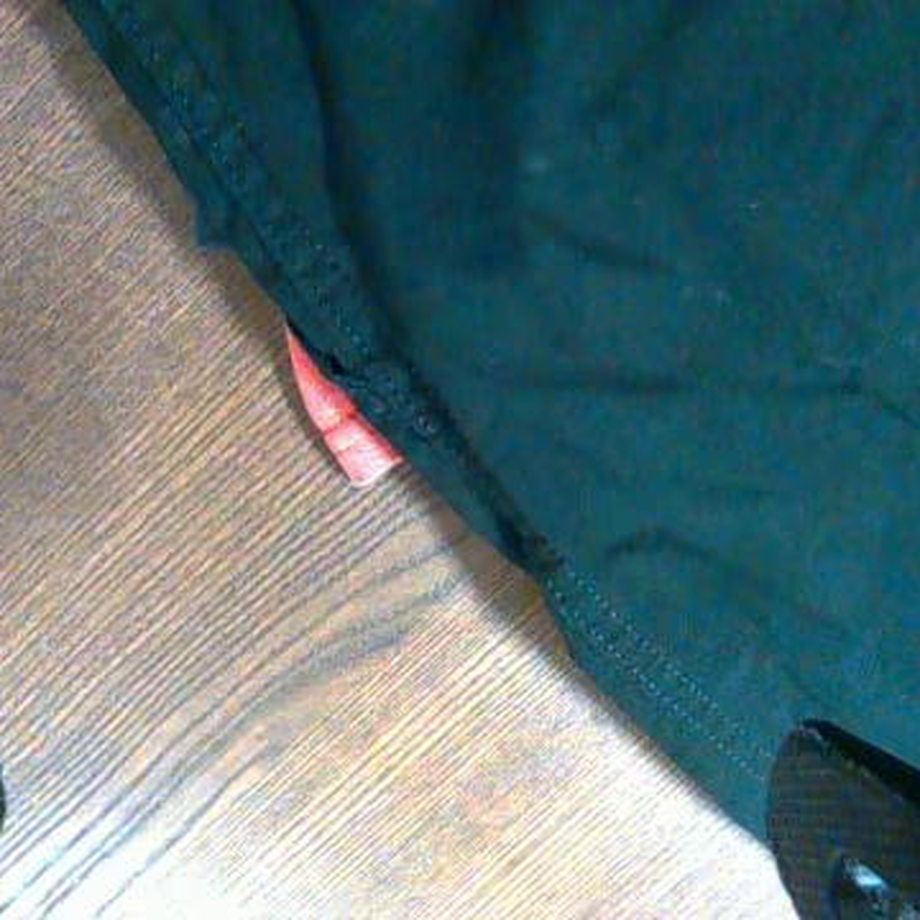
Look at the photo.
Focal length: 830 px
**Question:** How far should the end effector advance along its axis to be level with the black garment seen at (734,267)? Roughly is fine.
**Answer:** 13 centimeters

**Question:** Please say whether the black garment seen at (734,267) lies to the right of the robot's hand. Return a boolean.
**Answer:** true

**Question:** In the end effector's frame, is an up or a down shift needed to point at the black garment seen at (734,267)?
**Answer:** up

